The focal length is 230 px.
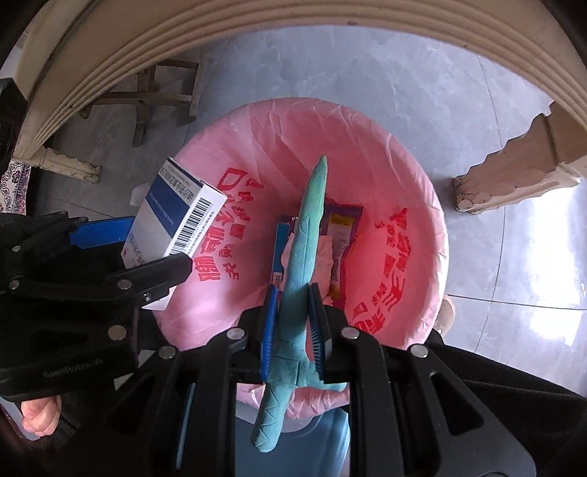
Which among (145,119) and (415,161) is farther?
(145,119)

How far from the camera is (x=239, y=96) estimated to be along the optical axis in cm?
47.8

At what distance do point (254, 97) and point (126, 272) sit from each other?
522mm

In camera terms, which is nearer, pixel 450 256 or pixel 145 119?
pixel 450 256

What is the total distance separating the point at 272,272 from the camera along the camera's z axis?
1.103ft

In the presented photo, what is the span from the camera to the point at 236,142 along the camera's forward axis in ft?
0.63

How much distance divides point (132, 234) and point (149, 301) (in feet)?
0.23

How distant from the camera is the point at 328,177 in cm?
25.0

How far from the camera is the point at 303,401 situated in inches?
5.59

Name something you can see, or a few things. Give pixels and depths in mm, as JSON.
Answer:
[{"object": "twisted green cloth", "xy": [306, 235], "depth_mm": 133}]

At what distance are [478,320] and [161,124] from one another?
96.7 centimetres

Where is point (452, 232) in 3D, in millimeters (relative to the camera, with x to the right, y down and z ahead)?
(309, -7, 360)

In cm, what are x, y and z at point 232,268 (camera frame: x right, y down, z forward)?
(-8.0, 4.1, 28.4)

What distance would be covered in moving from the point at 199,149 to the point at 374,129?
0.15m

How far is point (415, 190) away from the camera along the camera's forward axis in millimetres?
139

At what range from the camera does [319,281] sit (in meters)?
0.30

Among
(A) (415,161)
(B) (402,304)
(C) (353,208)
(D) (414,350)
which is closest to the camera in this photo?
(D) (414,350)

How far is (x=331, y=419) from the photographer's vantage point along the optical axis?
0.26m
